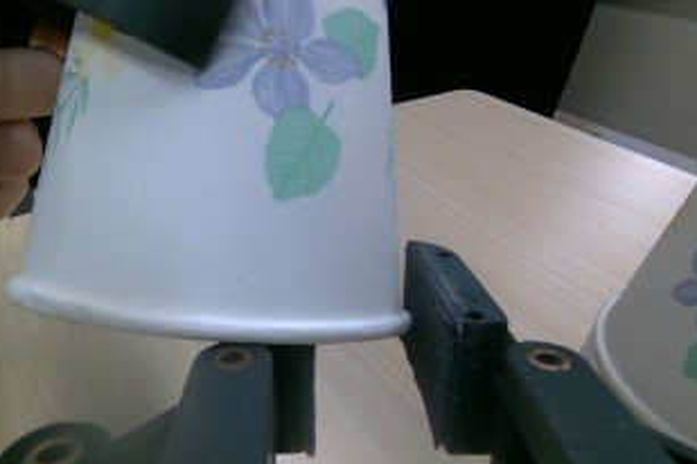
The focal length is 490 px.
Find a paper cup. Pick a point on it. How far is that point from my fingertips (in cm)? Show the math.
Where the fingertips would meet: at (356, 280), depth ~ 11.2 cm
Paper cup: at (213, 230), depth ~ 7.1 cm
Ahead = object depth - fingertip depth = 7.1 - 11.2 = -4.1 cm
Right of the fingertips ~ -2.4 cm
Down from the fingertips ~ -1.0 cm
Distance = sqrt(ahead**2 + right**2 + down**2) = sqrt((-4.1)**2 + (-2.4)**2 + (-1.0)**2) = 4.9 cm
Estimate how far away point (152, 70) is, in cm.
7.2
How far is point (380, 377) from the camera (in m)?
0.262
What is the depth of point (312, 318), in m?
0.075
